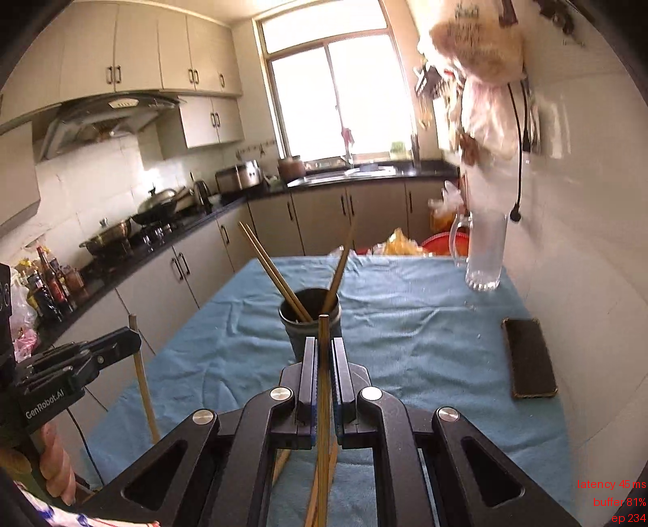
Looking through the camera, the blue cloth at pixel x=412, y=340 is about 36.8 cm away.
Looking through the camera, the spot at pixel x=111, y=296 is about 76.8 cm away.
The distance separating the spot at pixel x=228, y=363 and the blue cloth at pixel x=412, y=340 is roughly 30.8 cm.
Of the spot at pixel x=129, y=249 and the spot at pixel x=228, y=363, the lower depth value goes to the spot at pixel x=228, y=363.
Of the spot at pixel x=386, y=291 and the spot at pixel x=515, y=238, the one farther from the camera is the spot at pixel x=515, y=238.
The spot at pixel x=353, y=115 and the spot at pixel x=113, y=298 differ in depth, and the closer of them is the spot at pixel x=113, y=298.
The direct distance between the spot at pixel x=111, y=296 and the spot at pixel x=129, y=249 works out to 40.4 cm.
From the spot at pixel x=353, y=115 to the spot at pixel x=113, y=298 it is 207.8 cm.
